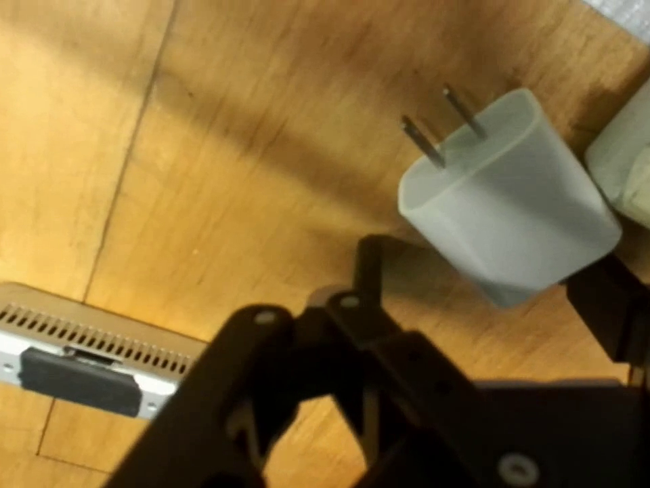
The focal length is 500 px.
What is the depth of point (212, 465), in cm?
7.5
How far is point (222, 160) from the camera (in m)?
0.142
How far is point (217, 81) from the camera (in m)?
0.129
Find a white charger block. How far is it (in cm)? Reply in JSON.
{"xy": [511, 212], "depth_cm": 12.2}
